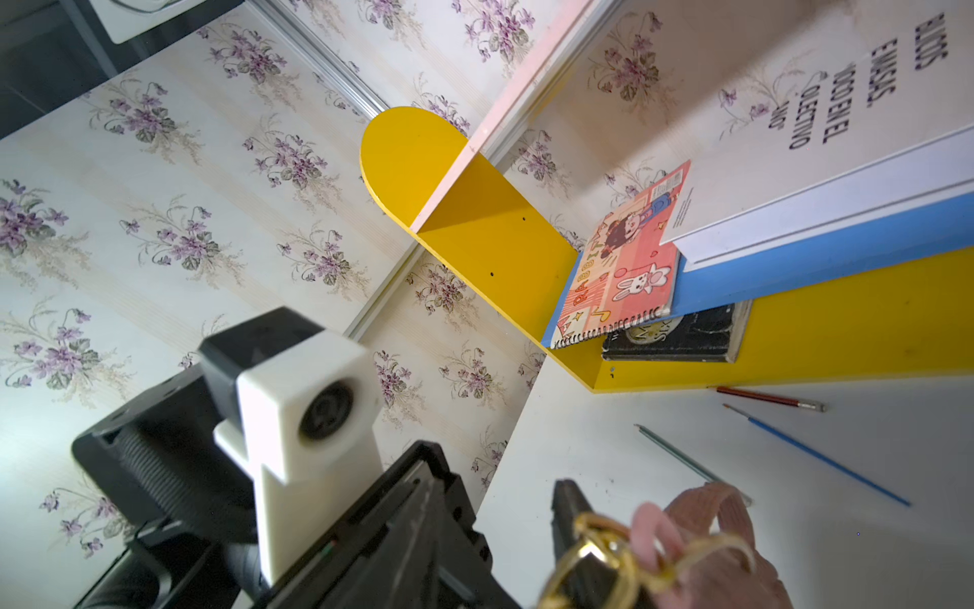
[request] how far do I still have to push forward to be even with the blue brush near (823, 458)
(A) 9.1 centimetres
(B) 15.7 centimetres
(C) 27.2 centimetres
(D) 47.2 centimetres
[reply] B
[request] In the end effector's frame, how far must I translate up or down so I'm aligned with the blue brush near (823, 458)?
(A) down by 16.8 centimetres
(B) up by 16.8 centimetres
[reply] A
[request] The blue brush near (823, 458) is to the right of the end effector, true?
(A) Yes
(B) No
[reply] A
